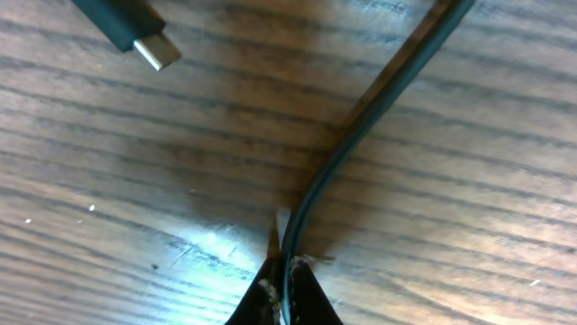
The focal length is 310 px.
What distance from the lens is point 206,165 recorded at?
81 mm

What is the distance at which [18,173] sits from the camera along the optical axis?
0.268 feet

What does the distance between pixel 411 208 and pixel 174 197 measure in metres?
0.066

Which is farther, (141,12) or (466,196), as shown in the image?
(466,196)

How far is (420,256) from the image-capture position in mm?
95

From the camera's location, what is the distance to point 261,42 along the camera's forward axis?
0.070 metres

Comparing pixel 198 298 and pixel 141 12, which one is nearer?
pixel 141 12

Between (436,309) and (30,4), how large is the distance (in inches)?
5.48

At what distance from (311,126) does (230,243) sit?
42 mm

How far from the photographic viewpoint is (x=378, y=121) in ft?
0.257

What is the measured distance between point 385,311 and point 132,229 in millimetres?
85

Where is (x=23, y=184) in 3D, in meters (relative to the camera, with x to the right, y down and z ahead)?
(-0.071, 0.006, 0.083)

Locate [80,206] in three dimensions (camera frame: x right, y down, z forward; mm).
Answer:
(-58, 12, 86)

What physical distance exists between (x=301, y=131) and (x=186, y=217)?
4.1 cm

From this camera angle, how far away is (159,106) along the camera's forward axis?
2.97 inches

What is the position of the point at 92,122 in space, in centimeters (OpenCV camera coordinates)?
(-4.8, -1.0, 7.7)

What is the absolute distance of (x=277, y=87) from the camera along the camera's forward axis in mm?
74

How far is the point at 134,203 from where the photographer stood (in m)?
0.086

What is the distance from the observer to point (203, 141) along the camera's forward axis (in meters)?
0.079

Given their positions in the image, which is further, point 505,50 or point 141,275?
point 141,275

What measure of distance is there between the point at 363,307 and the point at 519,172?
0.062 meters
